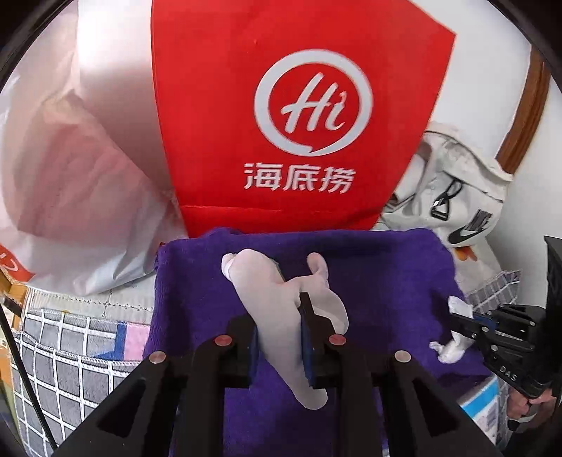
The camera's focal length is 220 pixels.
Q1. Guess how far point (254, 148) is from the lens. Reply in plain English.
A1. The camera is separated from point (254, 148) by 15.1 cm.

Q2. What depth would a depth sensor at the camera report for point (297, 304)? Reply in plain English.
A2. The range from the camera to point (297, 304) is 10.6 cm.

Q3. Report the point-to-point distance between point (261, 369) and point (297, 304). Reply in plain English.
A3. The 3D distance between point (261, 369) and point (297, 304) comes to 9.4 cm.

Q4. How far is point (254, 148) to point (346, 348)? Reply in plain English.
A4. The distance of point (254, 148) from point (346, 348) is about 14.3 cm.

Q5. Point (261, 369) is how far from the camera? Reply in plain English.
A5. The estimated depth of point (261, 369) from the camera is 15.9 cm.

